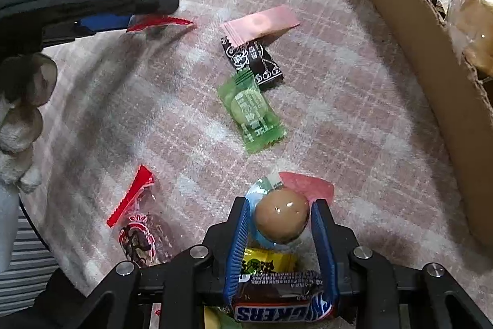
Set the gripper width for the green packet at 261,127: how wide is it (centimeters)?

The green packet at 261,127: about 2.2 cm.

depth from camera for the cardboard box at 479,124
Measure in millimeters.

About 70 mm.

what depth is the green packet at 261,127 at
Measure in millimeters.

Close to 140 mm.

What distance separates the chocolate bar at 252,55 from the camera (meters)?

0.142 m, roughly.

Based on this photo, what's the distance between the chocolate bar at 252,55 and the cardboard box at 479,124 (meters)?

Estimated: 0.125 m.

